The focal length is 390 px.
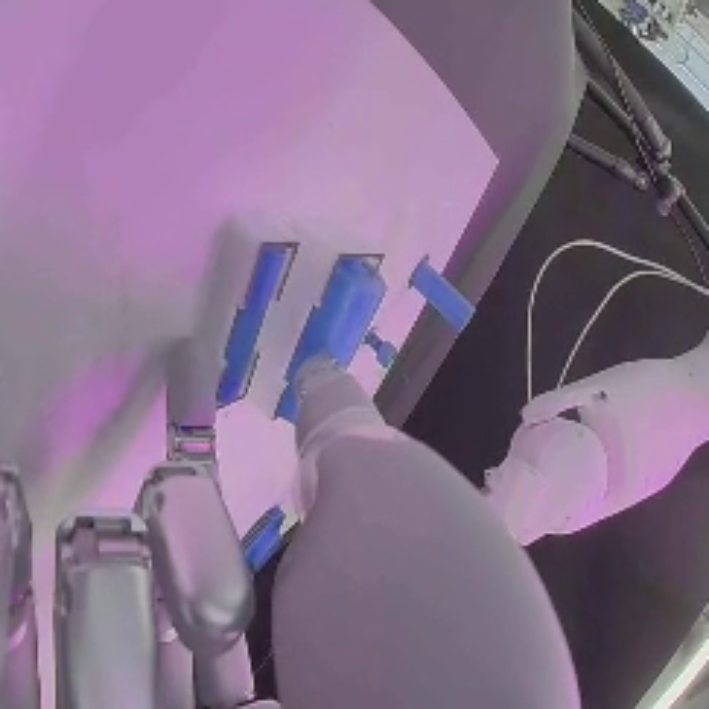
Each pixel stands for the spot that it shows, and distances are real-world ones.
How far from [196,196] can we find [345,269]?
6.1 centimetres

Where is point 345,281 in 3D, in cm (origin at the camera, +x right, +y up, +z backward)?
(-0.3, 2.1, -14.5)

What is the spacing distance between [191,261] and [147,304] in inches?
0.64

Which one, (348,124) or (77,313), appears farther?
(348,124)

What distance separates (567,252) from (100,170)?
2.488 ft

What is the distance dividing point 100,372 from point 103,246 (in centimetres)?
3.1

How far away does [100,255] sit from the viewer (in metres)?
0.079

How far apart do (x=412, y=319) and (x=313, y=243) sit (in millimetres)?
233

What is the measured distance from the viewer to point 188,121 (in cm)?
8.4

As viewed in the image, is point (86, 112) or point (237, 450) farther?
point (237, 450)

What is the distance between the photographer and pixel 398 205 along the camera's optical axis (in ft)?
0.672

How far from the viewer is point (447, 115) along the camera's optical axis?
201mm

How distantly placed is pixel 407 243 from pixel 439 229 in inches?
1.86

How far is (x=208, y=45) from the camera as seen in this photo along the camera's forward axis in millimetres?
78

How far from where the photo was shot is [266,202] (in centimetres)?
12.2

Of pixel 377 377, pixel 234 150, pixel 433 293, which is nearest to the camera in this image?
pixel 234 150

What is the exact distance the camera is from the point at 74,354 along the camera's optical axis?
8.4 centimetres

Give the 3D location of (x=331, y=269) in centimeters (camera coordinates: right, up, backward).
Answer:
(-0.8, 2.5, -14.6)

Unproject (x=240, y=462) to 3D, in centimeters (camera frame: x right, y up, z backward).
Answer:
(-6.3, -4.7, -20.9)

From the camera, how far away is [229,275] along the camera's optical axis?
118 millimetres

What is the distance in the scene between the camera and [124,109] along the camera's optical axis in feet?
0.225

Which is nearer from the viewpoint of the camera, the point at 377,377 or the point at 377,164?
the point at 377,164

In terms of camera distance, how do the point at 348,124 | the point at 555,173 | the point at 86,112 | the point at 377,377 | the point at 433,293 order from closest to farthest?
the point at 86,112, the point at 348,124, the point at 433,293, the point at 377,377, the point at 555,173
